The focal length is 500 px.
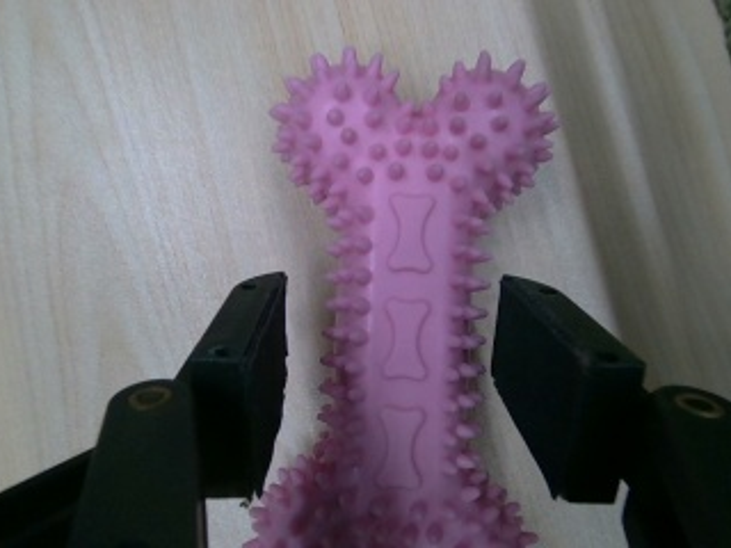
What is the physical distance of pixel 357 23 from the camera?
0.420 ft

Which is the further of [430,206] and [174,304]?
[174,304]

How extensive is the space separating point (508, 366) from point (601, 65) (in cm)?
8.5

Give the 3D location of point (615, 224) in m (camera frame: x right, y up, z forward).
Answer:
(0.062, 0.012, 0.125)

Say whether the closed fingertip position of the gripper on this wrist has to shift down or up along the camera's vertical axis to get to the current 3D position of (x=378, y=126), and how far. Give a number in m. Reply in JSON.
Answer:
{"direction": "up", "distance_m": 0.035}

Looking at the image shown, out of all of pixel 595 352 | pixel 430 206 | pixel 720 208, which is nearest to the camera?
pixel 595 352

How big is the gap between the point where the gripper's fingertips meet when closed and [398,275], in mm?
22

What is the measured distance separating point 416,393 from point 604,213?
74mm

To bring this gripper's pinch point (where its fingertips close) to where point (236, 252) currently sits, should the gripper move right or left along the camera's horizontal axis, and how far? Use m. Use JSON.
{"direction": "left", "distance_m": 0.036}

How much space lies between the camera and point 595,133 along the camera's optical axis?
0.13 metres

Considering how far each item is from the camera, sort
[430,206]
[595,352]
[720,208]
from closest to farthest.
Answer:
[595,352], [430,206], [720,208]

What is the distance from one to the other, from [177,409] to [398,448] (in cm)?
3.6

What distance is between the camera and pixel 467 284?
0.08m

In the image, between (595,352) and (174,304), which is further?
(174,304)

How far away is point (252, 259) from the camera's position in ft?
0.41

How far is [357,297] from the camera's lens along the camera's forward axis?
0.08 m

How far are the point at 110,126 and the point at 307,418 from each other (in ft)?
0.30

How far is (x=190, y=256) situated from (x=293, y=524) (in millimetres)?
73

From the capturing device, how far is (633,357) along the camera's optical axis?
6.9 centimetres

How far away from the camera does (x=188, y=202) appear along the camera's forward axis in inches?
4.97

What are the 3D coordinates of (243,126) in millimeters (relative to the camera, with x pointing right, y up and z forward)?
(-32, 38, 127)

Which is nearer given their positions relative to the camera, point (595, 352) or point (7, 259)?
point (595, 352)

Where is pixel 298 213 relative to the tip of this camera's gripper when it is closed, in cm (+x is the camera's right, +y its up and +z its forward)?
(-2.1, 2.2, 1.3)

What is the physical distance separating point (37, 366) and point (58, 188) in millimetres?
47

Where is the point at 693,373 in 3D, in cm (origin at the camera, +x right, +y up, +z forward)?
(7.9, -2.4, 12.3)

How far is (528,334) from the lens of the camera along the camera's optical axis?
0.08 metres

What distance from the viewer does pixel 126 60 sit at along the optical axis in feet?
0.42
